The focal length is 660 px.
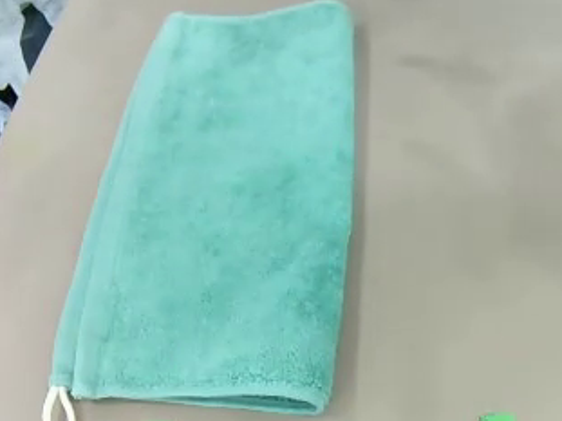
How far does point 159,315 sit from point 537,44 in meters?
0.390

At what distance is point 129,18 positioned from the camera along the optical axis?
1.899ft

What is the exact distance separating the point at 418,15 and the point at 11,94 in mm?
1083

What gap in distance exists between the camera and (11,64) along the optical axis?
129.7cm

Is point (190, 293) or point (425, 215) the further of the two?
point (425, 215)

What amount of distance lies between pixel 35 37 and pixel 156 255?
1.096 metres

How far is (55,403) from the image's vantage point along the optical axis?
14.74 inches

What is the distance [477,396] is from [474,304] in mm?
62

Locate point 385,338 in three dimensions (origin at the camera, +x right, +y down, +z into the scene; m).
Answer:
(0.063, 0.077, 0.388)

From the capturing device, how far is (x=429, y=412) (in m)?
0.359

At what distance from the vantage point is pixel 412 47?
534 millimetres

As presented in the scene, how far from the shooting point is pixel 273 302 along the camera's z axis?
400mm

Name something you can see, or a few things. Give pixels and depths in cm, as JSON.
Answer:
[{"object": "towel", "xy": [230, 223], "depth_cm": 43.9}]

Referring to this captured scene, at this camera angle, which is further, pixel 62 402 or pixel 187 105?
pixel 187 105

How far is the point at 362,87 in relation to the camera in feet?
1.674

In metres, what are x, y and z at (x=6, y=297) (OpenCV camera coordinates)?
(-0.188, 0.056, 0.420)

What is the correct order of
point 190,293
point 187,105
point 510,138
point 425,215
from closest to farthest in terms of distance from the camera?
point 190,293 → point 425,215 → point 510,138 → point 187,105

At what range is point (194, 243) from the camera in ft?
1.416
